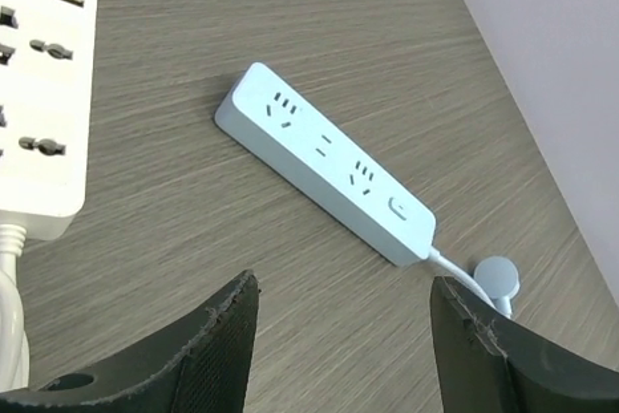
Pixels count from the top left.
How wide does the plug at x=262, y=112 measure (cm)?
4.9 cm

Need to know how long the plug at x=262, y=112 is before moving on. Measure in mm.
173 mm

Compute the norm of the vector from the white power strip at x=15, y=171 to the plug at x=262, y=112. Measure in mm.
140 mm

